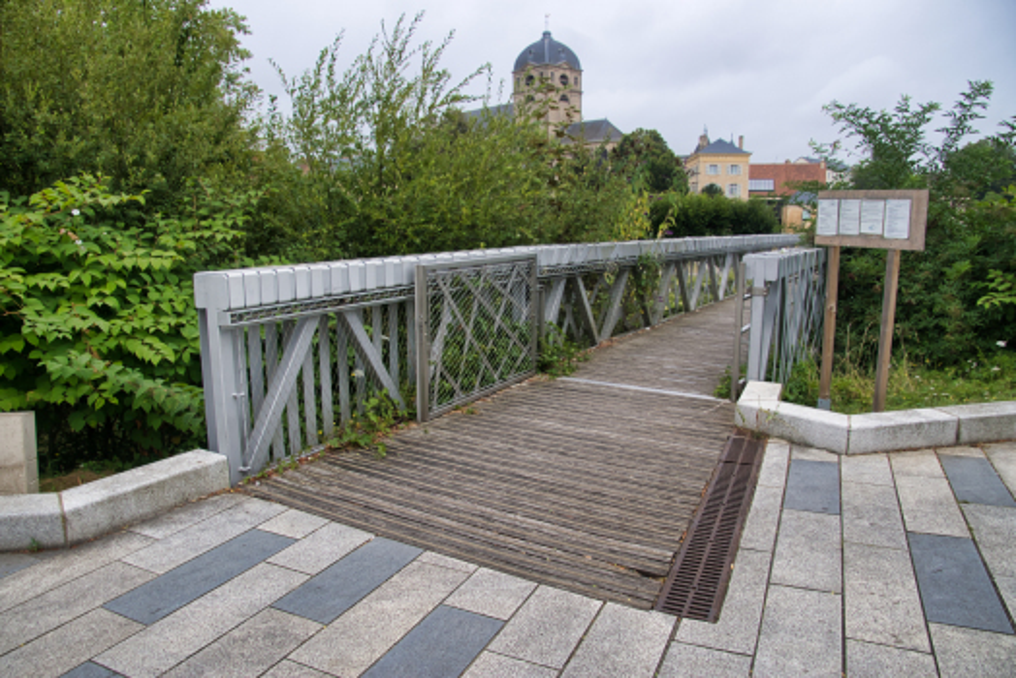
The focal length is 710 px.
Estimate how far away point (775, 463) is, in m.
4.199
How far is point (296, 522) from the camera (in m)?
3.393
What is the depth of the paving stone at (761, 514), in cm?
347.3
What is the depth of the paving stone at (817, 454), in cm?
434.4
